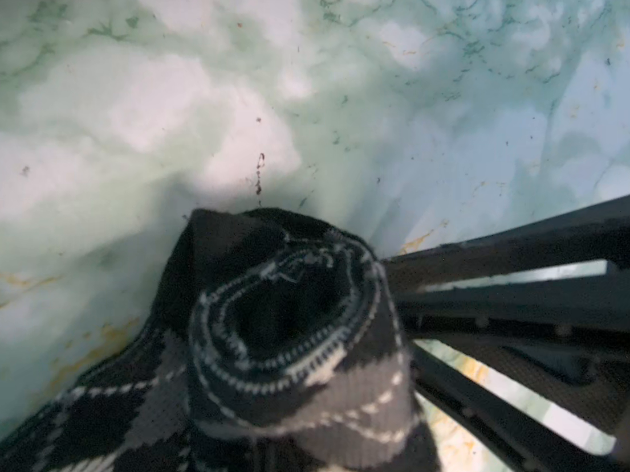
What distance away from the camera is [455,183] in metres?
0.16

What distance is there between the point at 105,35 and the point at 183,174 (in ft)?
0.13

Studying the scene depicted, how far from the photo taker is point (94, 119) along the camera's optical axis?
0.09 metres

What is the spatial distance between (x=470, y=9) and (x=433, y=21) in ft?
0.08

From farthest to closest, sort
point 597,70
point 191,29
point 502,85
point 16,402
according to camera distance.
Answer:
1. point 597,70
2. point 502,85
3. point 191,29
4. point 16,402

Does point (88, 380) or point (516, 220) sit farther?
point (516, 220)

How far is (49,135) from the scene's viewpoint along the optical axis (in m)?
0.08

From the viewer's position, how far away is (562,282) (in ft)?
0.30

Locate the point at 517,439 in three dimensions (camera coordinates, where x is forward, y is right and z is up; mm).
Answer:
(101, 47, -45)

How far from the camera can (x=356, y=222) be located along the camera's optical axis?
13.3 centimetres

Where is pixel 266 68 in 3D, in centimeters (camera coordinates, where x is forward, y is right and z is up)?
(11.6, -1.6, 4.9)

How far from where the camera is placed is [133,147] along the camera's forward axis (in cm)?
9.4

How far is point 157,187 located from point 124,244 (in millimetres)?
17

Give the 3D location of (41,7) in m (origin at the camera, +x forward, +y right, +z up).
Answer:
(0.083, -0.067, 0.053)

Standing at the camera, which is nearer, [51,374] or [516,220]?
[51,374]

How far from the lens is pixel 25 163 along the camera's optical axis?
0.264 ft

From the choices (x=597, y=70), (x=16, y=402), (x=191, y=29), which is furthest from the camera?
(x=597, y=70)

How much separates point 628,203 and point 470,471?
104 mm

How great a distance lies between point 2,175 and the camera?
78mm

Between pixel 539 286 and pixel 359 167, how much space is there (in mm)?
63

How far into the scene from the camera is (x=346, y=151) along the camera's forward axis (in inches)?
5.20

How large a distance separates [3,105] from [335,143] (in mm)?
94

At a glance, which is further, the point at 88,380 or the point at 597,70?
the point at 597,70
